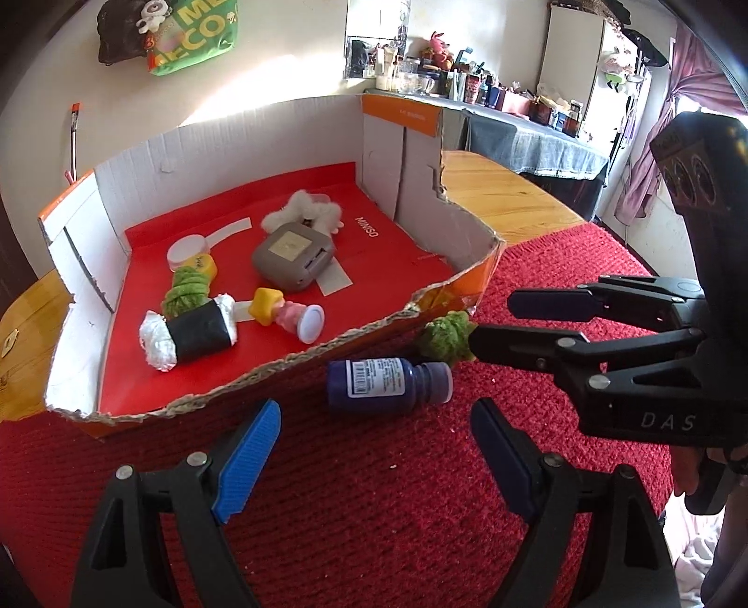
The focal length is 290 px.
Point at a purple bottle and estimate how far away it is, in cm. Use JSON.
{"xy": [370, 385], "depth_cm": 12.1}
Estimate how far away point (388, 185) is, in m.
0.24
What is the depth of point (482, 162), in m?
0.43
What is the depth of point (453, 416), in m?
0.14
